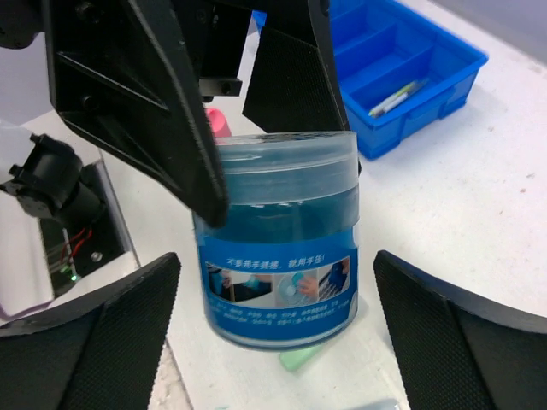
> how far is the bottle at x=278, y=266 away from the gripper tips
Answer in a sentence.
It measures 42 mm.
